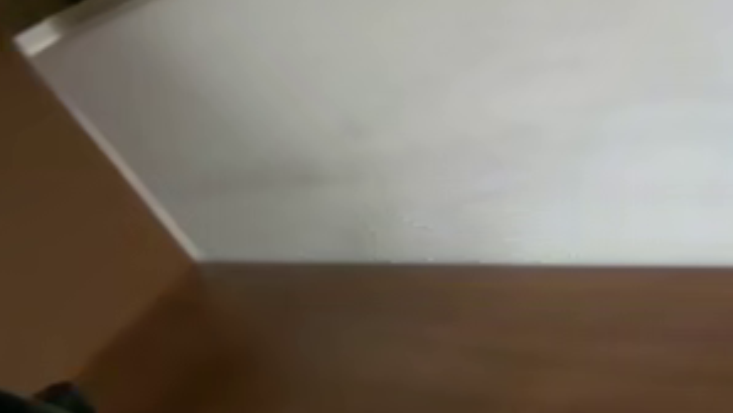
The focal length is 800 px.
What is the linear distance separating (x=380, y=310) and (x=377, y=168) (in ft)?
0.490

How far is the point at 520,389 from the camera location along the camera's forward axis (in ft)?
2.066

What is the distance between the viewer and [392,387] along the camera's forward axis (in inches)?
28.72

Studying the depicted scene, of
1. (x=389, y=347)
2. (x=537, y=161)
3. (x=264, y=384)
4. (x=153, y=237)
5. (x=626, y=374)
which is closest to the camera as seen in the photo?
(x=626, y=374)

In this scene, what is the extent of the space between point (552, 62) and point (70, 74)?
712mm

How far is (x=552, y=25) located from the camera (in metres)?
0.558

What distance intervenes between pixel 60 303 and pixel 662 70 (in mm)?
856

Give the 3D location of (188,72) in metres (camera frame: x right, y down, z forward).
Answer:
(-0.189, -0.147, 0.905)

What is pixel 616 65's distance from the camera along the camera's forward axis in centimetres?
54.7

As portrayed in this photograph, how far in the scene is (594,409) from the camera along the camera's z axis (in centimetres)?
57.0

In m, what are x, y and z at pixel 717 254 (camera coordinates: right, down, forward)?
(0.280, 0.040, 0.607)

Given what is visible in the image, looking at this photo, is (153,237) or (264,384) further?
(153,237)

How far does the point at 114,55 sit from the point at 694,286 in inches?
27.67

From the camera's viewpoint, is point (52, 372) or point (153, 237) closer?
point (52, 372)

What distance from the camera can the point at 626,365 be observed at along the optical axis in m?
0.584

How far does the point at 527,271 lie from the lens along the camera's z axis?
0.754m

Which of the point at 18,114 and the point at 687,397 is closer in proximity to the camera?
the point at 687,397

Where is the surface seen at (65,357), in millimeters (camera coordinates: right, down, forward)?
(-374, 189, 1113)

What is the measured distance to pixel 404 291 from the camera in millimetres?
850

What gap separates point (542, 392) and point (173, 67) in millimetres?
548

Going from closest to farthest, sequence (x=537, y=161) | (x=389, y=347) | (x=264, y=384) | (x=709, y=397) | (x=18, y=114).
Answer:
1. (x=709, y=397)
2. (x=537, y=161)
3. (x=389, y=347)
4. (x=264, y=384)
5. (x=18, y=114)

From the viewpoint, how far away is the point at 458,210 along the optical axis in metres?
0.780

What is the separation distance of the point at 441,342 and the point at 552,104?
254 millimetres
